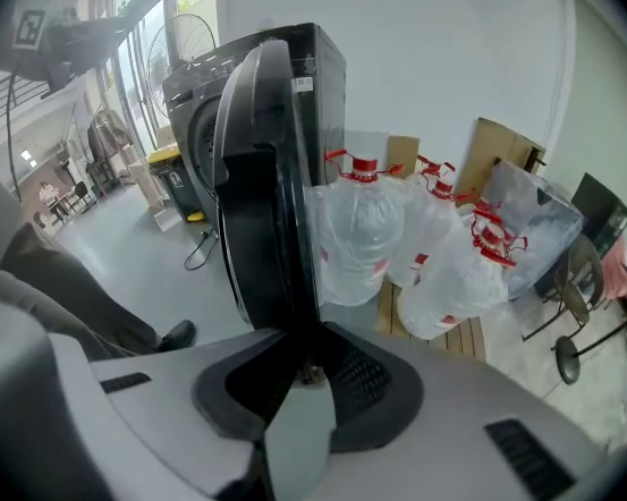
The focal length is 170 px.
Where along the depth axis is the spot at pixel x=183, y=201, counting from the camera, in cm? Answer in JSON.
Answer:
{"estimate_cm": 106.7}
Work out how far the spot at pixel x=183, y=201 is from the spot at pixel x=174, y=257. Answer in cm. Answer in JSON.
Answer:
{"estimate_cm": 43.2}
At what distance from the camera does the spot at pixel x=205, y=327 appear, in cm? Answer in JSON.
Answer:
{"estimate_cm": 68.2}
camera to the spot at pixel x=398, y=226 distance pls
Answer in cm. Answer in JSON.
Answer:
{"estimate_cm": 48.7}
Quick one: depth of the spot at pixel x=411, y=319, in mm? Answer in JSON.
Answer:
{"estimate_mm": 690}
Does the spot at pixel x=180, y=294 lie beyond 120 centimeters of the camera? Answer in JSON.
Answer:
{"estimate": false}
